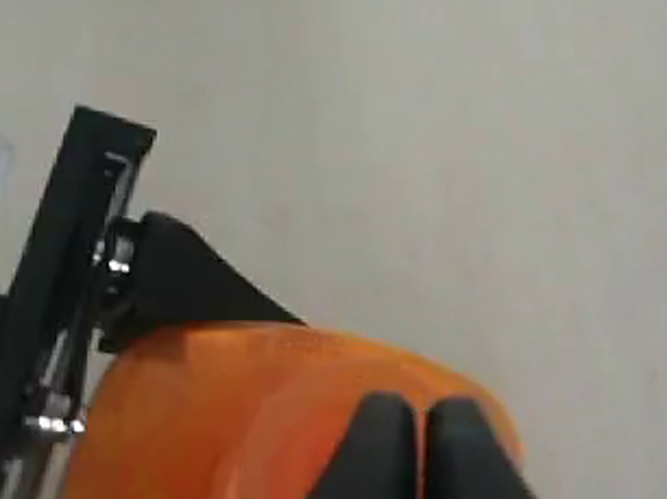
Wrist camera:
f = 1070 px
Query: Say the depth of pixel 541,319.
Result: 47.6 cm or so.
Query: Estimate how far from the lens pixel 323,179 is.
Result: It's roughly 50.2 cm from the lens.
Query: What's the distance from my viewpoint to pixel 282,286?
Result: The camera is 46.9 cm from pixel 282,286.
